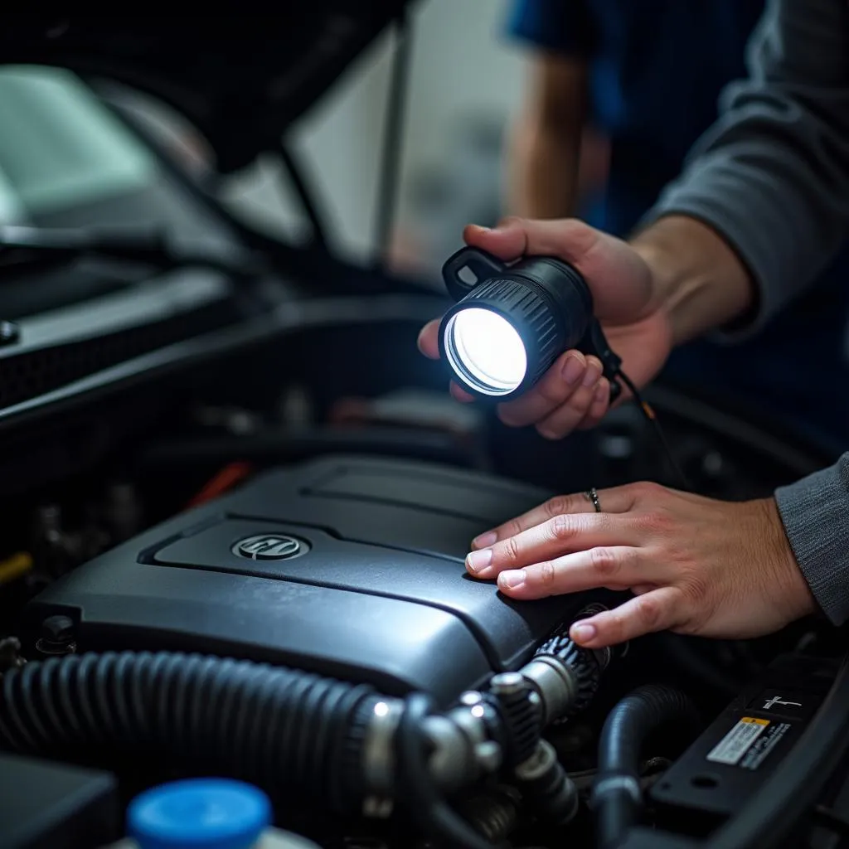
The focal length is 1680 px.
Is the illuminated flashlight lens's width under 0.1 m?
Yes
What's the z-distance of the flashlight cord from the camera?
1.297 m
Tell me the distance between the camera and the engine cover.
1.107 m
